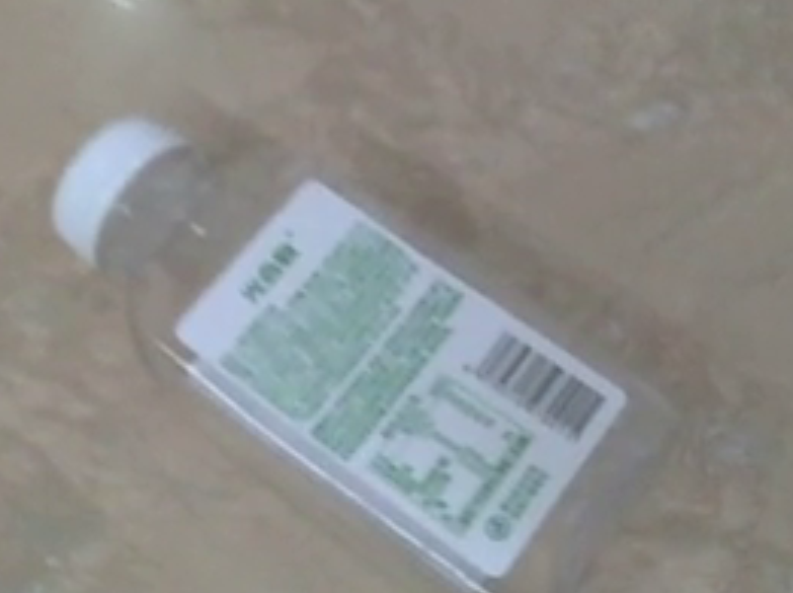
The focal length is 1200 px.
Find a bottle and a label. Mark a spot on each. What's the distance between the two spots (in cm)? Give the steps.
Bottle: at (478, 436), depth ≈ 26.4 cm
Label: at (338, 339), depth ≈ 27.7 cm
Offset across the image ≈ 3.7 cm
Depth offset = 27.7 - 26.4 = 1.3 cm
Total distance = sqrt(offset across the image^2 + depth offset^2) = sqrt(3.7^2 + 1.3^2) = 3.9 cm
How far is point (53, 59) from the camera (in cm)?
36.5
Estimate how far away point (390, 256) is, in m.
0.287
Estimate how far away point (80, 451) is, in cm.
30.7
